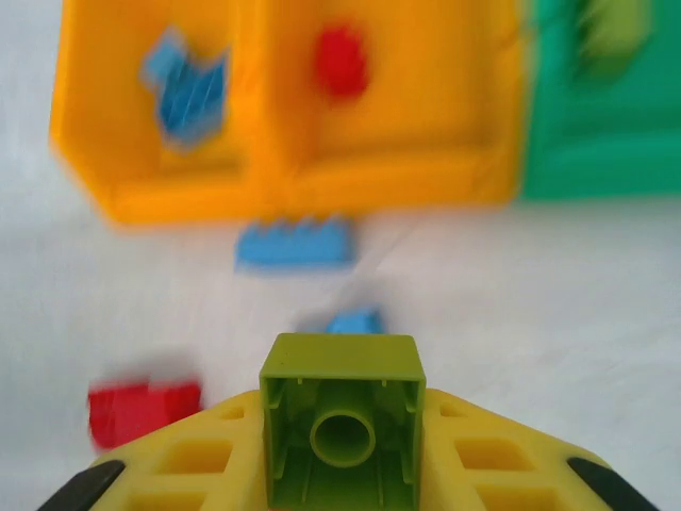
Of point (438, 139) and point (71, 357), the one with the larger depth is point (71, 357).
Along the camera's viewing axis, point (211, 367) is 27.1 centimetres out.
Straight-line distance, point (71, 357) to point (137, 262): 8.7 centimetres.
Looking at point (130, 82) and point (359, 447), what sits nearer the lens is point (359, 447).
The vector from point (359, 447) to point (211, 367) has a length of 20.9 centimetres.
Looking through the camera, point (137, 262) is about 29.9 centimetres away.
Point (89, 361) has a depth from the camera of 30.0 centimetres.
